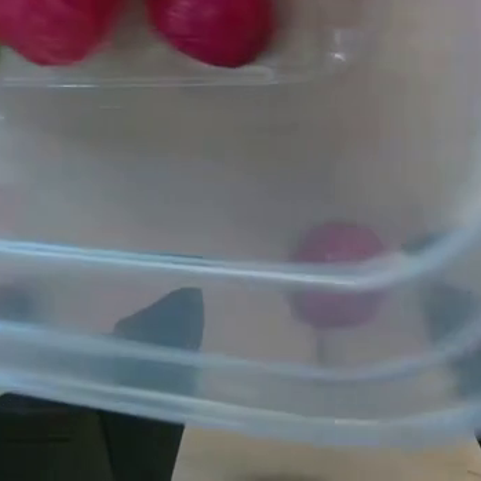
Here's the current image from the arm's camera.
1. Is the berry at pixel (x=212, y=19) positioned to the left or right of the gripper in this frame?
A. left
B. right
A. left
